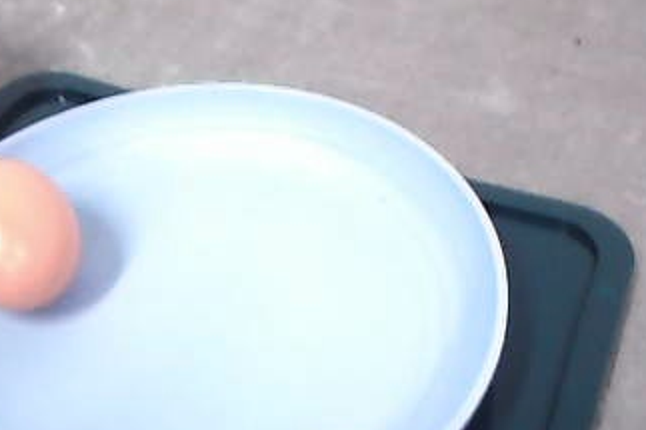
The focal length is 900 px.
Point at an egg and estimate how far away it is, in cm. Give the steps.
Position in the image: (9, 235)
Edges: (9, 159), (9, 309)
Size in the image = 309 - 159 = 150 px
Actual size ≈ 4.9 cm
Distance = focal length · actual size / size in the image = 900 · 4.9 / 150 = 29.4 cm
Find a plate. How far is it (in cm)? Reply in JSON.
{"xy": [289, 287], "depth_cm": 30.7}
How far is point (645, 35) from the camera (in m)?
0.41
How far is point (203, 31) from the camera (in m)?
0.42
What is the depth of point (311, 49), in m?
0.41
